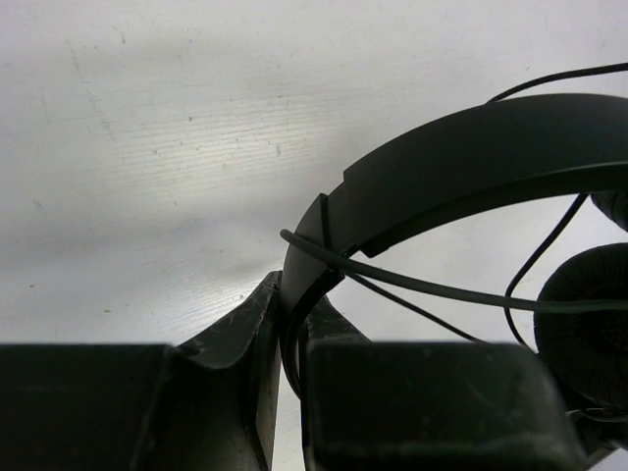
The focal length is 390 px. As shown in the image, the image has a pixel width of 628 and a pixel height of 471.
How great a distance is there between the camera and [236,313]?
102 mm

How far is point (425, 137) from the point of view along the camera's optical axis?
0.262ft

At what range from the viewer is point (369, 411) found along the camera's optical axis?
31mm

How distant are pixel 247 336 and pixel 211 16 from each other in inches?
10.60

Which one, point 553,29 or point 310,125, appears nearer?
point 310,125

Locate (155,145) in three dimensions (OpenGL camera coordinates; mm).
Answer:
(-106, 66, -269)

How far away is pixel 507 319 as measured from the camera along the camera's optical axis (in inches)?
17.32

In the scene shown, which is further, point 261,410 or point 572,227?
point 572,227

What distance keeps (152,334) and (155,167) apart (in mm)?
121

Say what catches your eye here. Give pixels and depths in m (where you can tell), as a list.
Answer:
- thin black cord (442,291)
- headband (461,167): 0.071 m

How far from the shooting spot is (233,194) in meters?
0.295

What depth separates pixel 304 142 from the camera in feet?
1.037

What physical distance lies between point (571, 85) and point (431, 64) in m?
0.217

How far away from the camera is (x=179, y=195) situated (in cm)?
27.9

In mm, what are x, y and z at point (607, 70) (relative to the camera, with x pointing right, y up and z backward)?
(378, 212, -478)

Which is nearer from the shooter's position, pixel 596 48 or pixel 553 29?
pixel 553 29

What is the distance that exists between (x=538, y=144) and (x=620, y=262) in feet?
0.417

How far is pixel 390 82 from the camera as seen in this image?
345mm
